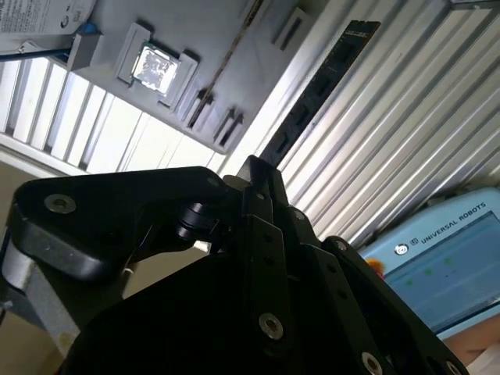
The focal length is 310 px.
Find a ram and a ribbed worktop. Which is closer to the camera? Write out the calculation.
Ram: at (320, 87), depth ≈ 14.1 cm
Ribbed worktop: at (406, 133), depth ≈ 33.9 cm
Comparison: 14.1 < 33.9
Closer: ram
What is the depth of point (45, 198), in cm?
7.1
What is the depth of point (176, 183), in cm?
10.0
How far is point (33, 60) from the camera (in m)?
0.30
